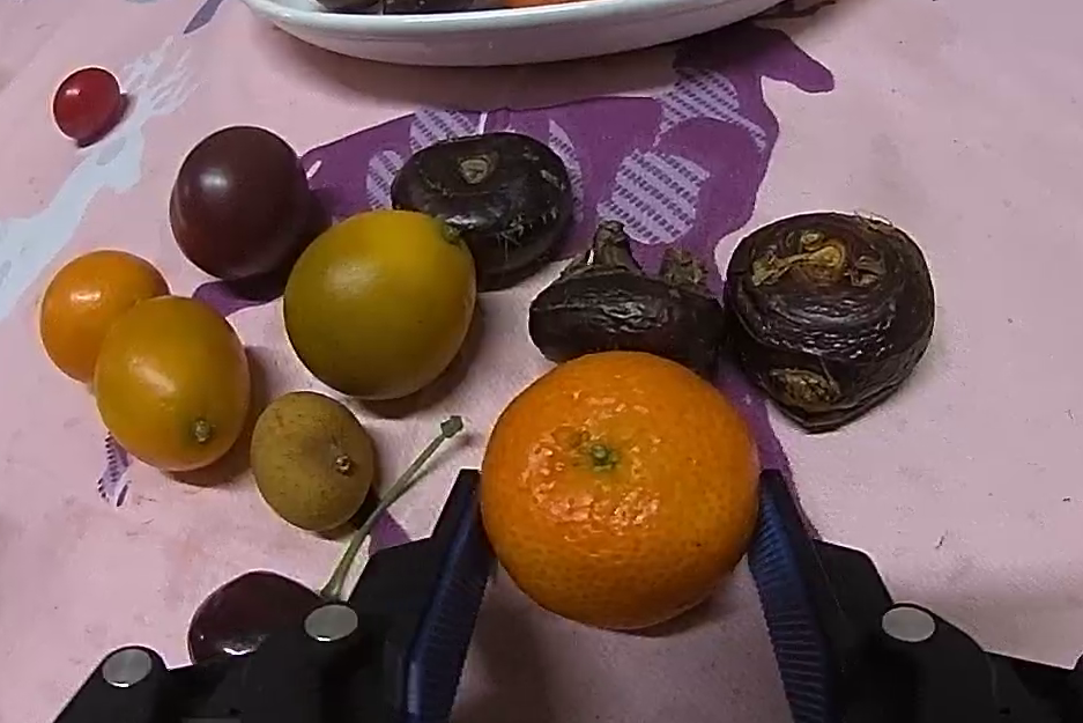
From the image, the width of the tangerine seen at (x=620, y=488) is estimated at 0.042 m.
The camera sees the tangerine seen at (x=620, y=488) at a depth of 0.098 m.
